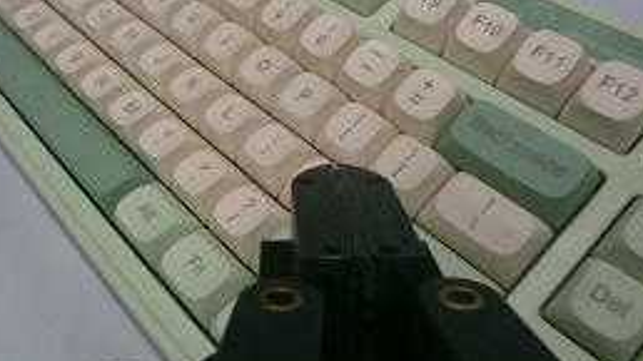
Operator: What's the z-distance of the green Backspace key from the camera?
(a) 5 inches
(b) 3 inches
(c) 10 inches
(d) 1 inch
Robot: (a)
